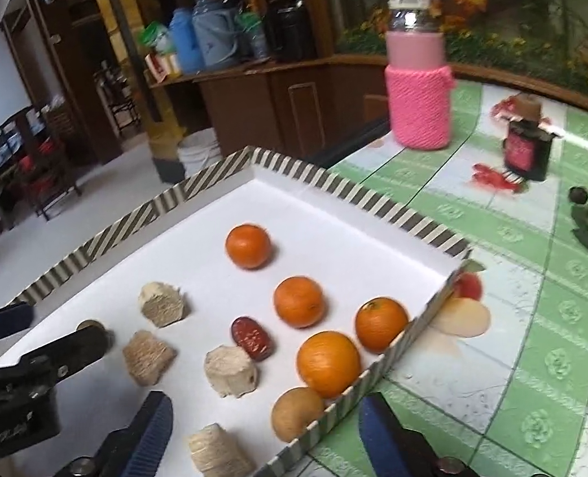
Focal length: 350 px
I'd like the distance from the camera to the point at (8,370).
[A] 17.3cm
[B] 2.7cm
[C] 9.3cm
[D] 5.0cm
C
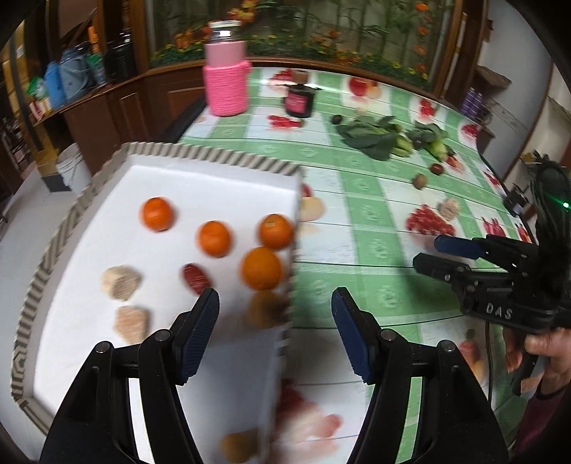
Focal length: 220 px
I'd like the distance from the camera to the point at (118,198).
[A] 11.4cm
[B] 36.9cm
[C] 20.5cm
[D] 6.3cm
C
